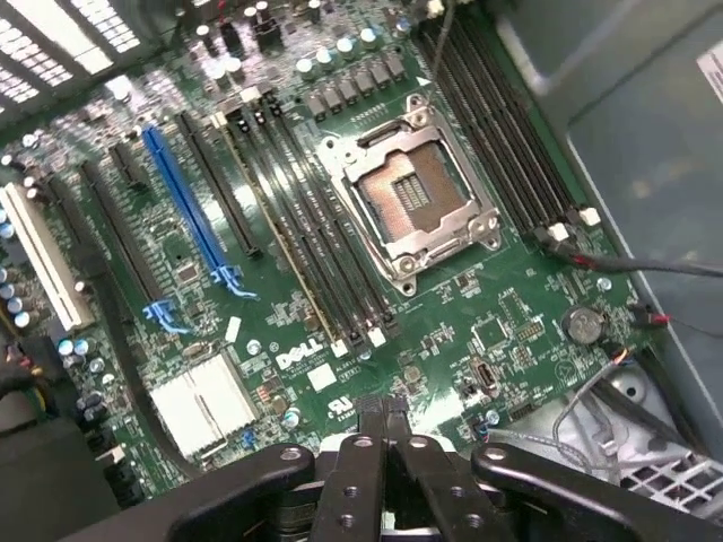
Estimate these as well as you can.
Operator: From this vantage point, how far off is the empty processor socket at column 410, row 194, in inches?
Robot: Around 10.1in.
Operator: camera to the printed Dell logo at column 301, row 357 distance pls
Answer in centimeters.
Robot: Depth: 25.1cm.
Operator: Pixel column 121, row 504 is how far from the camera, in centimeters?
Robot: Pixel column 121, row 504 sits about 23.5cm away.
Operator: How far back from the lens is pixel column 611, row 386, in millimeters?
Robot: About 265mm from the camera.
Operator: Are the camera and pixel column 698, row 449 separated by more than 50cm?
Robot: no
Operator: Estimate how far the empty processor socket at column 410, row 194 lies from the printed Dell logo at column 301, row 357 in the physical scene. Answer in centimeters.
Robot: Estimated: 11.2cm.
